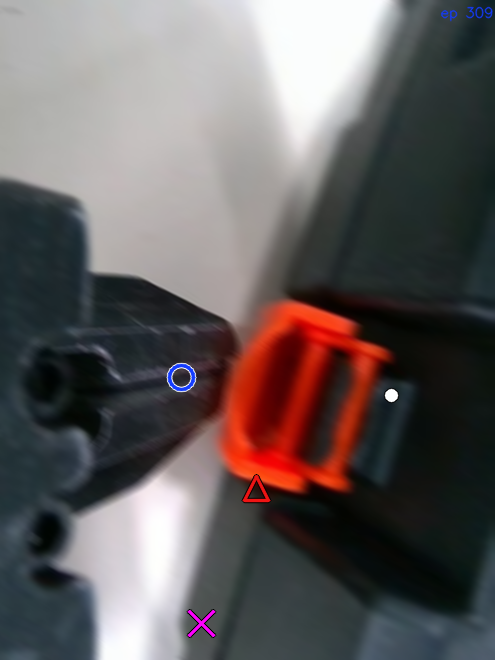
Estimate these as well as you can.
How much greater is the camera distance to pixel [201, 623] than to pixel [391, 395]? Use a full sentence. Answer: Pixel [201, 623] sits deeper in the scene than pixel [391, 395], by 2.1 cm.
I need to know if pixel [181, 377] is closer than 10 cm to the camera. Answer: Yes.
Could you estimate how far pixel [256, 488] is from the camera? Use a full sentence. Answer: Seen from the camera, pixel [256, 488] lies at a depth of 8.8 cm.
